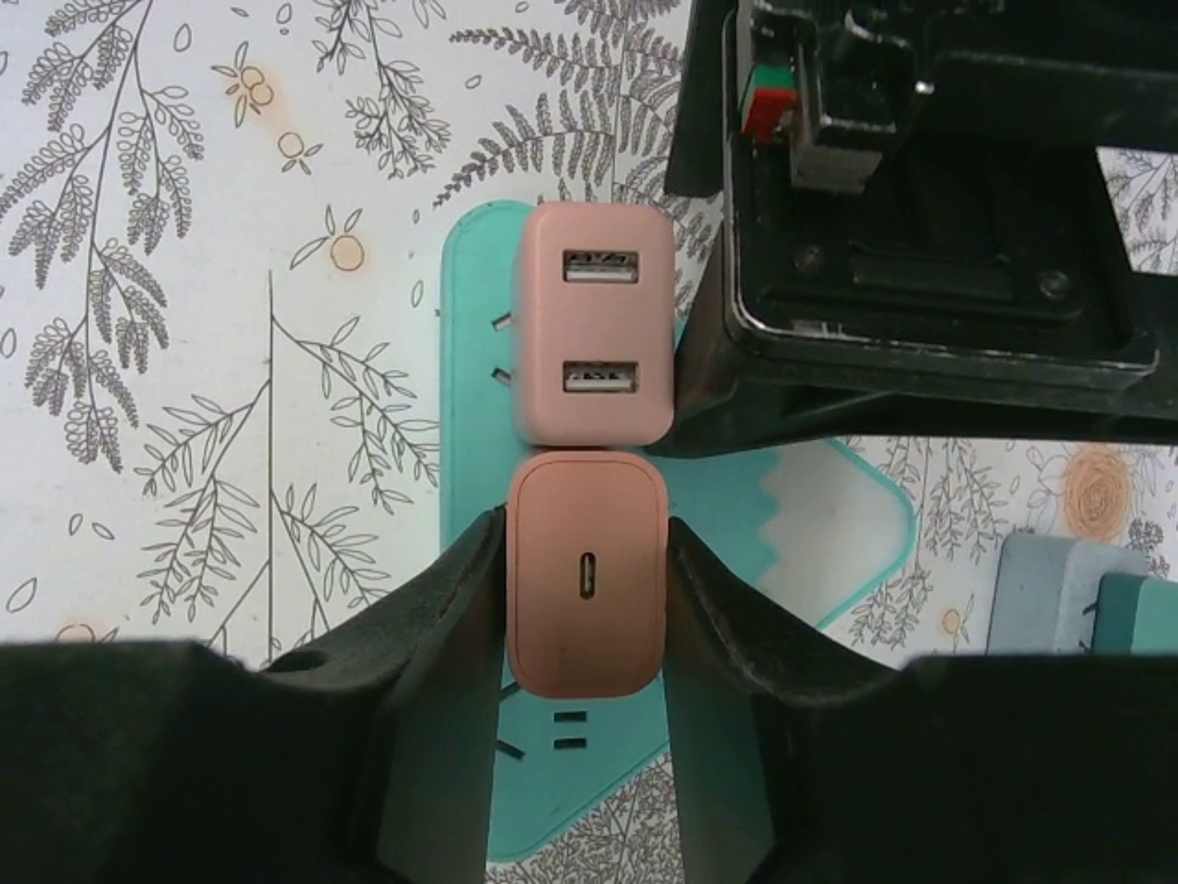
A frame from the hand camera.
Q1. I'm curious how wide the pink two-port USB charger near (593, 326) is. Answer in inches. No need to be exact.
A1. 1 inch

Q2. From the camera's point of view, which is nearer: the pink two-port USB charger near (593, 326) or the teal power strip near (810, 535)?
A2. The pink two-port USB charger

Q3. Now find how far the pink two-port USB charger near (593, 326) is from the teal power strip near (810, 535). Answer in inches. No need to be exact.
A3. 6 inches

